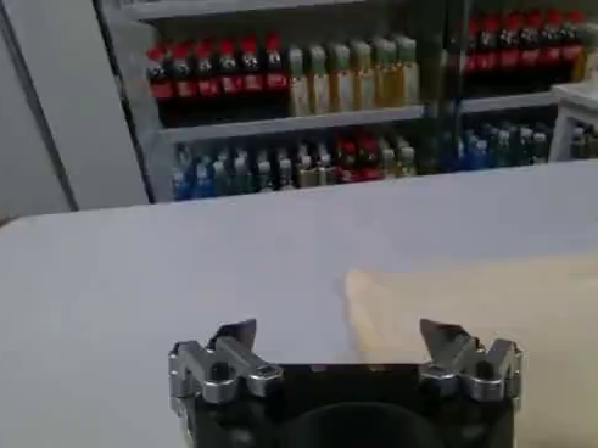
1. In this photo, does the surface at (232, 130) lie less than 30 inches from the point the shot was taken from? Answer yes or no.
no
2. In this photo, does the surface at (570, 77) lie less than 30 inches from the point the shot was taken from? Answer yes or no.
no
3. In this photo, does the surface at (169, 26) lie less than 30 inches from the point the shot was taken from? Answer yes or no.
no
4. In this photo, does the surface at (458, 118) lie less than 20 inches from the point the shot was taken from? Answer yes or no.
no
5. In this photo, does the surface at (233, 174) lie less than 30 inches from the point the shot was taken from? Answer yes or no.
no
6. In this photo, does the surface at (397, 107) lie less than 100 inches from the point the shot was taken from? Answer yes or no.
yes
